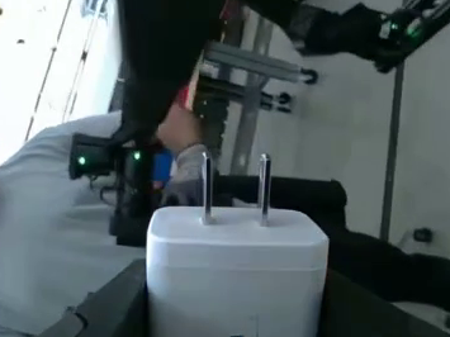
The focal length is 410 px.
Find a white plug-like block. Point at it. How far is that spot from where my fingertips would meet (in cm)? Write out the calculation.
Where the fingertips would meet: pixel (229, 278), depth: about 10.9 cm
White plug-like block: pixel (235, 257), depth: about 8.6 cm
Ahead = object depth - fingertip depth = 8.6 - 10.9 = -2.3 cm
Right of the fingertips: about -0.1 cm
Down from the fingertips: about -0.8 cm
Total distance = sqrt(ahead^2 + right^2 + down^2) = sqrt((-2.3)^2 + (-0.1)^2 + (-0.8)^2) = 2.4 cm
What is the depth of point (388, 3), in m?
2.461
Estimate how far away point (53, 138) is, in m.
0.714
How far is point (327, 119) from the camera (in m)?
2.939
